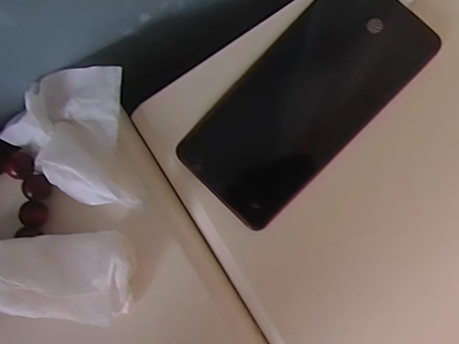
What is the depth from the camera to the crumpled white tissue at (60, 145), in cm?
29.3
